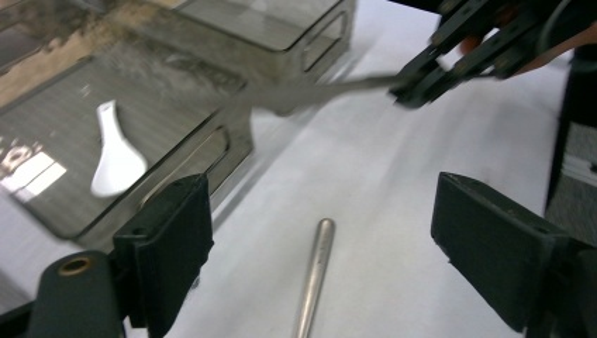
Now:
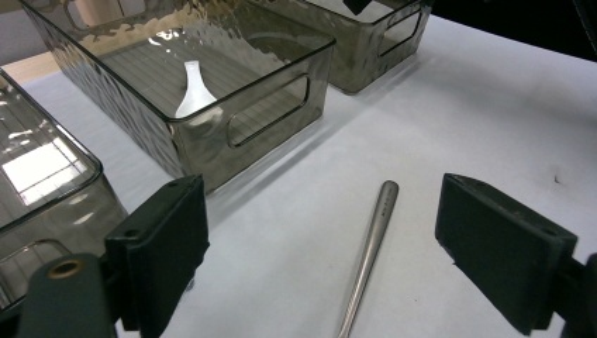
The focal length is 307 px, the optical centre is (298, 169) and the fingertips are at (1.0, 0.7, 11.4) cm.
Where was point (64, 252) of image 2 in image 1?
out of view
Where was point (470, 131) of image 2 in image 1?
[406, 141]
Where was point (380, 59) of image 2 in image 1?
[308, 74]
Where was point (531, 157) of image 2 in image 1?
[464, 161]
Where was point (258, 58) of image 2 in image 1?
[177, 90]
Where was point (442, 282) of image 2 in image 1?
[379, 325]
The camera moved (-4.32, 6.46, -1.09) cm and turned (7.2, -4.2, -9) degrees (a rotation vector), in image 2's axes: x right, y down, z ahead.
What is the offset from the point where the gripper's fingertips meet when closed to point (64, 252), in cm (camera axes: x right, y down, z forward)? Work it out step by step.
Same point in image 1: out of view, so can't triangulate
Estimated depth ≈ 14.9 cm
Right of the camera ≈ -11.5 cm
Down from the camera ≈ 4.1 cm
From the fingertips = (right, down, depth) − fingertips = (-11.5, 4.1, 14.9) − (1.0, 0.7, 11.4) = (-12.5, 3.4, 3.5) cm
Would the fingertips close on that exact spot? no
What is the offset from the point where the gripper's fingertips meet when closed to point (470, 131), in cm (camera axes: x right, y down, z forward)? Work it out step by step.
Same point in image 1: (406, 141)
Lens distortion: small
Corrected for the turn = (406, 141) rotated by (-7.2, 4.2, 9) degrees = (432, 199)
Shift in y = 199 − 131 = 68 px
Pixels from centre = 199 − 169 = 30 px
Depth = (focal length × move down − pixels from centre × move ahead) / shift = (307 × 6.46 − 30 × (-1.09)) / 68 = (1983.22 − (-32.7)) / 68 = 2015.92 / 68 = 29.6 cm
Right of the camera ≈ 16.8 cm
Down from the camera ≈ -3.7 cm
From the fingertips = (right, down, depth) − fingertips = (16.8, -3.7, 29.6) − (1.0, 0.7, 11.4) = (15.8, -4.4, 18.2) cm
Would the fingertips close on that exact spot? no
